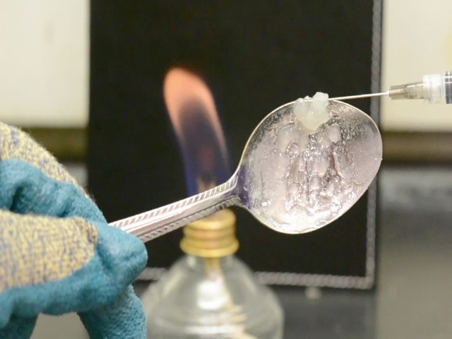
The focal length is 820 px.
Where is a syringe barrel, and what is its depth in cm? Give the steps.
Position in the image: (438, 88)
Edges: (432, 103), (445, 72)
Span in pixels = sqrt((445 - 432)^2 + (103 - 72)^2) = 34 px
True span: about 1.1 cm
Distance from the camera = focal length * true span / span in pixels = 820 * 1.1 / 34 = 26.5 cm
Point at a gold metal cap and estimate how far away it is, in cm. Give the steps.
Position in the image: (211, 236)
Edges: (181, 248), (234, 227)
Span in pixels = sqrt((234 - 181)^2 + (248 - 227)^2) = 57 px
True span: about 2.3 cm
Distance from the camera = focal length * true span / span in pixels = 820 * 2.3 / 57 = 33.1 cm
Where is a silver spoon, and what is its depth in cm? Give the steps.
Position in the image: (284, 176)
Edges: (112, 225), (379, 140)
Span in pixels = sqrt((379 - 112)^2 + (225 - 140)^2) = 280 px
True span: about 9.6 cm
Distance from the camera = focal length * true span / span in pixels = 820 * 9.6 / 280 = 28.1 cm
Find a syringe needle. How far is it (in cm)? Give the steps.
Position in the image: (360, 96)
Edges: (328, 99), (388, 93)
Span in pixels = sqrt((388 - 328)^2 + (99 - 93)^2) = 60 px
True span: about 2.0 cm
Distance from the camera = focal length * true span / span in pixels = 820 * 2.0 / 60 = 27.3 cm
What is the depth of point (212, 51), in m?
0.40
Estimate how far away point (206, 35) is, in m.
0.39
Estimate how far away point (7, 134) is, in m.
0.21
